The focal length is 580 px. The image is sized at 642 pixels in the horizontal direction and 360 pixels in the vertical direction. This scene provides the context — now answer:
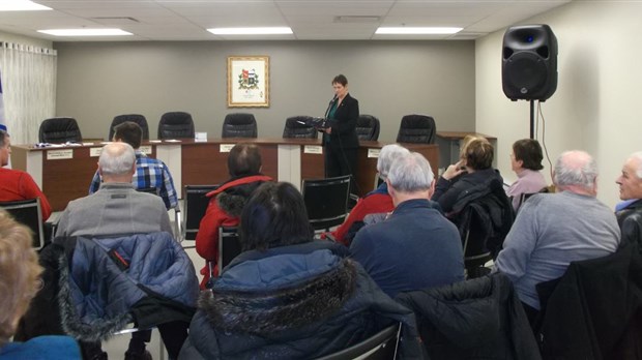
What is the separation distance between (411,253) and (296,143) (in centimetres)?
556

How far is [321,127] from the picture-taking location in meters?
6.24

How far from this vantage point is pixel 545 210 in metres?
2.27

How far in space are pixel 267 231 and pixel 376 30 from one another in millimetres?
7373

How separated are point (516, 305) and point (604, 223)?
0.71 meters

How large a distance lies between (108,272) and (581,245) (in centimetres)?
177

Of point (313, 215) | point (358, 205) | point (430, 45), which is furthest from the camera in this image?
point (430, 45)

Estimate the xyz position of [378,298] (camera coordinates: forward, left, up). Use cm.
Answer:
(148, -15, -30)

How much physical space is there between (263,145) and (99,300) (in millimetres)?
5410

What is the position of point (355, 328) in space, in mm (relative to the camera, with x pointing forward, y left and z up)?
(1488, -89, -382)

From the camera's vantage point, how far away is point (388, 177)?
222 centimetres

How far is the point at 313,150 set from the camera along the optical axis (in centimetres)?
729

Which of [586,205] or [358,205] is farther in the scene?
[358,205]

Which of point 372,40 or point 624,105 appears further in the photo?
point 372,40

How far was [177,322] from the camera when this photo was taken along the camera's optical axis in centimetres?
230

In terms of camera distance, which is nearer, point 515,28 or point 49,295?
point 49,295

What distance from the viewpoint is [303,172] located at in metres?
7.42

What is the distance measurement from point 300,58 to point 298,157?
3.26m

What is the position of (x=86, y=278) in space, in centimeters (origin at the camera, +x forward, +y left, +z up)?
(210, 85, -36)

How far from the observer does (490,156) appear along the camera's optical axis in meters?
3.34

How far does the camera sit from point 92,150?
267 inches

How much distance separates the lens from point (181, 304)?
2168 millimetres

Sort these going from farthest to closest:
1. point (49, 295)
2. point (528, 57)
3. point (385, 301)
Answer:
point (528, 57), point (49, 295), point (385, 301)
